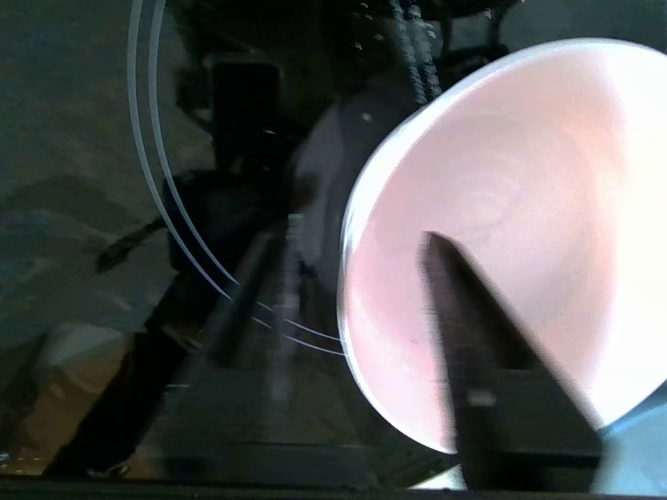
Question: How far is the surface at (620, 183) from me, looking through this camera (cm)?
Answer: Approximately 16.6 centimeters.

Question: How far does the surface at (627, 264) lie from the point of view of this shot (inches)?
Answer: Estimated at 7.0 inches.

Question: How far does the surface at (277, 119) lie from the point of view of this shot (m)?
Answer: It's 0.141 meters away.

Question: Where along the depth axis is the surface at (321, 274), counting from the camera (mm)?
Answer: Depth: 162 millimeters.

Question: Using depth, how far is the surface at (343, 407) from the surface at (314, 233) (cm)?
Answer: My estimate is 7.5 centimeters.

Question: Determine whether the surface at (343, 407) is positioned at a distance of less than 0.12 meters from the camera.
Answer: no

